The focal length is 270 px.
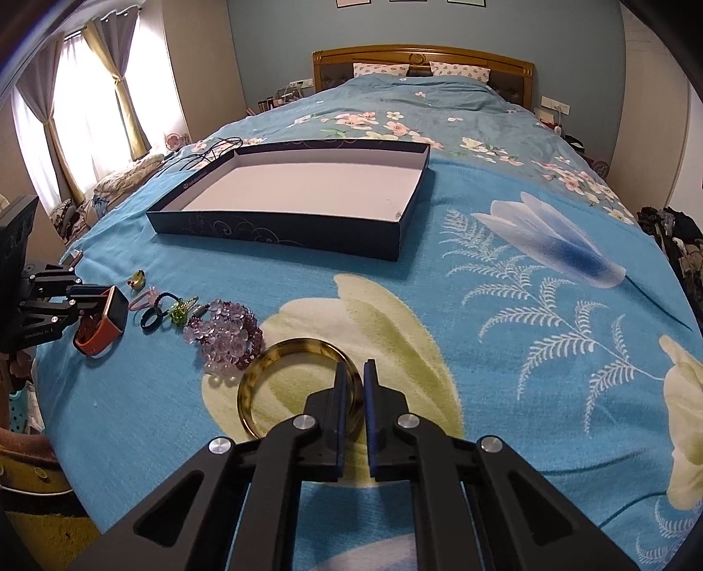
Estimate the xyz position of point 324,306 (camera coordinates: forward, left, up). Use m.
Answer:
(0.161, 0.017, -0.002)

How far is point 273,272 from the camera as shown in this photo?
186mm

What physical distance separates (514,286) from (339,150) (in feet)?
0.88

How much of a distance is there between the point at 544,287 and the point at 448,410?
117 mm

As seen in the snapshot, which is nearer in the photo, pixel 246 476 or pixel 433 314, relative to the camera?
pixel 246 476

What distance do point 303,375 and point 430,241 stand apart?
13.3 cm

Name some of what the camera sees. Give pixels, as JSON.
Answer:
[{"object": "tortoiseshell bangle", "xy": [281, 351]}, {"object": "purple bead bracelet", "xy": [226, 336]}]

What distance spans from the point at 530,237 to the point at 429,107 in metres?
1.19

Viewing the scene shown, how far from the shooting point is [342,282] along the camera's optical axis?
0.569 feet

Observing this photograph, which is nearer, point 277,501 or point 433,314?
point 277,501

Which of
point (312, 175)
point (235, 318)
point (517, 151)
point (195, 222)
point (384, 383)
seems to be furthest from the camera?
point (517, 151)

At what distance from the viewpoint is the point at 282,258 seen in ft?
0.64

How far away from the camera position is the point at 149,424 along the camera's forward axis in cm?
11.5

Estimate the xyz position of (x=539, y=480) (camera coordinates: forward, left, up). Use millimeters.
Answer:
(43, -45, -43)

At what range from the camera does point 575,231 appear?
0.634 feet

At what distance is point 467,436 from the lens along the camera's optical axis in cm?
10.3

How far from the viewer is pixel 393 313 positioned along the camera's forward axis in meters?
0.15

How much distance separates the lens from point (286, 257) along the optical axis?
0.20 metres
